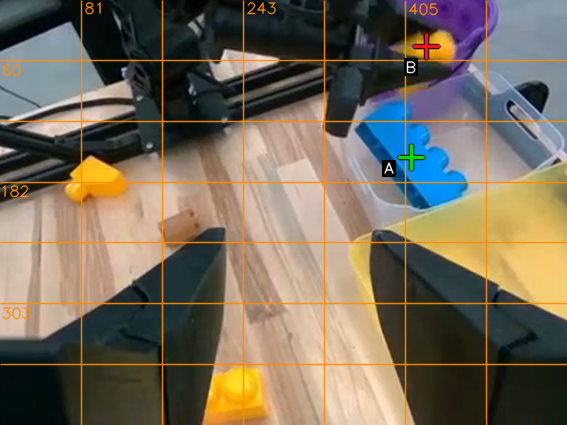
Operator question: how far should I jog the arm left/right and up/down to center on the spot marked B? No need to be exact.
Right by 14 centimetres; up by 1 centimetre.
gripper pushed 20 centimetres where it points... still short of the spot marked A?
Yes.
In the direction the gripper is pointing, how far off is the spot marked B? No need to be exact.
33 centimetres.
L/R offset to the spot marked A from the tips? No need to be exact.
Right by 16 centimetres.
